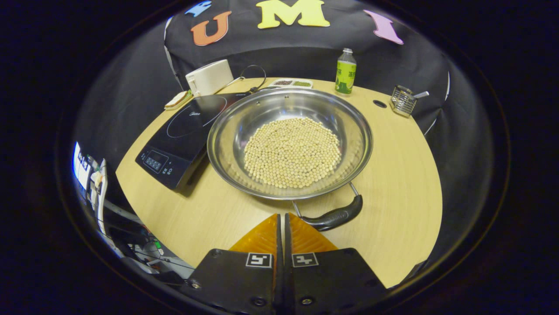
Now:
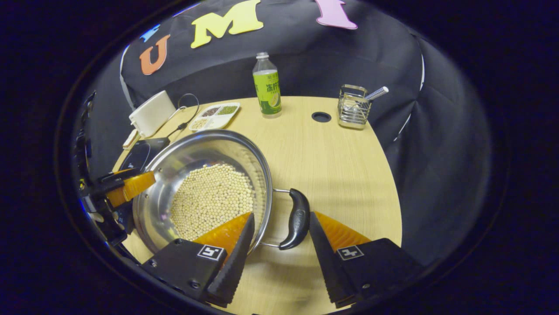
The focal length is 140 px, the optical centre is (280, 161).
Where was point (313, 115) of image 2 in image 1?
[374, 101]
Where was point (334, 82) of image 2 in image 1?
[382, 81]
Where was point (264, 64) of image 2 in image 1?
[348, 56]
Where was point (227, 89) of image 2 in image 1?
[291, 69]
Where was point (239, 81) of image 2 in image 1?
[303, 65]
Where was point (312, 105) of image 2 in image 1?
[370, 94]
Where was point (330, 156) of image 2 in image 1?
[393, 129]
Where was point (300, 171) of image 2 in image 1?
[379, 134]
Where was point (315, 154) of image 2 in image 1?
[384, 126]
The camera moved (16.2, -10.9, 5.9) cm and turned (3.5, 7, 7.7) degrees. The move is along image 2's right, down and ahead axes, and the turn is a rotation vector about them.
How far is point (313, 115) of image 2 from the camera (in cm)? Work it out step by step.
Same point in image 1: (374, 101)
Lens distortion: too large to triangulate
Depth ≈ 38.0 cm
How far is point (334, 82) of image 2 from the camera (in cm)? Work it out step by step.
Same point in image 1: (382, 81)
Lens distortion: too large to triangulate
Depth ≈ 48.8 cm
